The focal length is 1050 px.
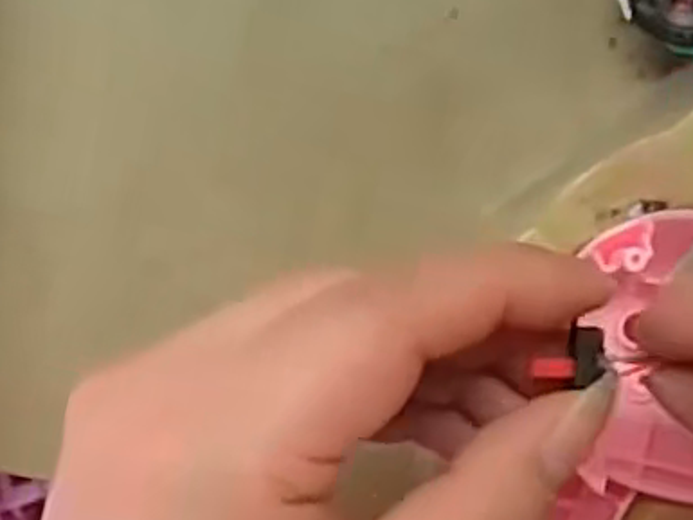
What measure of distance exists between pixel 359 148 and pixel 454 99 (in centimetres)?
2.6

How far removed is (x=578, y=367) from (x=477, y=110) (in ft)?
0.33

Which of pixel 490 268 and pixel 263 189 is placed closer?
pixel 490 268

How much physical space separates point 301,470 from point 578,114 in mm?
140

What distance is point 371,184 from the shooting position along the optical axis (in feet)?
0.84

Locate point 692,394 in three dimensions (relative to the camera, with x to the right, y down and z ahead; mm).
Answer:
(56, 22, 165)

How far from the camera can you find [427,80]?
256 millimetres

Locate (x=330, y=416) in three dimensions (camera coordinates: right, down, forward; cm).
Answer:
(-0.2, 2.2, 14.7)

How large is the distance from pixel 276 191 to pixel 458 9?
0.202 ft

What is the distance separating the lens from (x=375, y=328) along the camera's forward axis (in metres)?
0.15

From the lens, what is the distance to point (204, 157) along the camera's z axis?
25.6 centimetres

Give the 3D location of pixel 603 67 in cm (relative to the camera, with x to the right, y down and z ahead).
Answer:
(6.3, -4.7, 25.2)

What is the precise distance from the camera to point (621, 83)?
0.828ft

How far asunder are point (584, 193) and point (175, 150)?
98 millimetres

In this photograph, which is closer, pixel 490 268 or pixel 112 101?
pixel 490 268

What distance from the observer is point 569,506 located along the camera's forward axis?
0.23m

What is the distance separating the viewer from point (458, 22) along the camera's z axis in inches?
9.98

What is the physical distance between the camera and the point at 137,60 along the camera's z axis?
0.25 meters

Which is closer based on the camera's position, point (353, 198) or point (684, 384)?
point (684, 384)

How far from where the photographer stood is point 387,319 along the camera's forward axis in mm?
149

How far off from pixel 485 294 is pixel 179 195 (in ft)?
0.39
